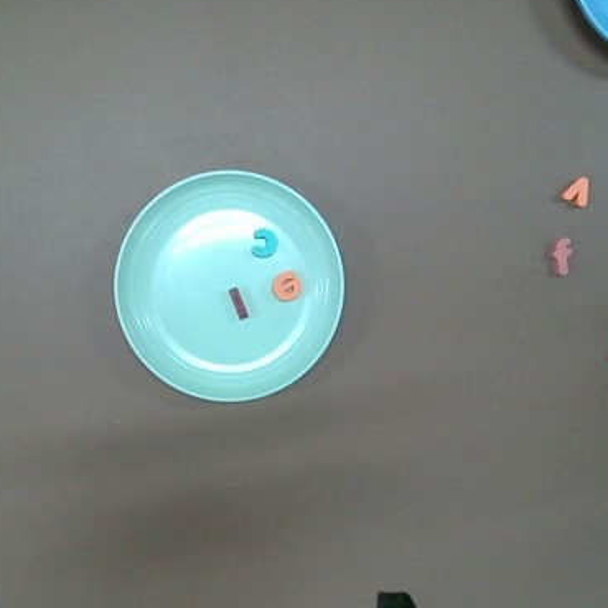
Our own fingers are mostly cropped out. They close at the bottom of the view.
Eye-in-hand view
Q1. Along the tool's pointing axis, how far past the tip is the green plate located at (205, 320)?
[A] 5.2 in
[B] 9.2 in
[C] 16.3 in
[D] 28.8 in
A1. C

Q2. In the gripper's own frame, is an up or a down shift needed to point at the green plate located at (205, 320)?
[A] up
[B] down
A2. A

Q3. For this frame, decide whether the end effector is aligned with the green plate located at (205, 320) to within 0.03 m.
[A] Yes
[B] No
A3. B

